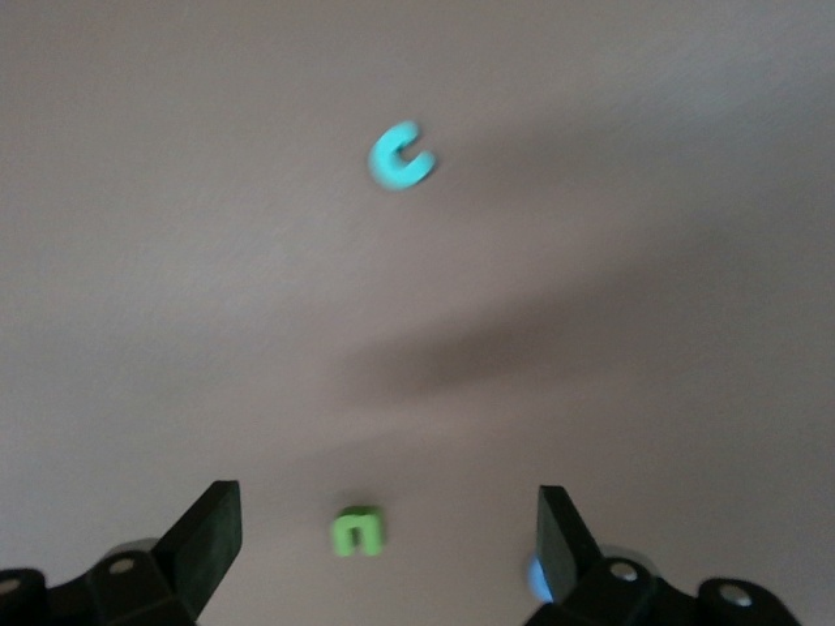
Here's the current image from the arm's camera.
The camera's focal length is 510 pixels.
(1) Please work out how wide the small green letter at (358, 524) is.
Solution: 2.8 centimeters
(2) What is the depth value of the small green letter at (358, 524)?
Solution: 27.1 centimeters
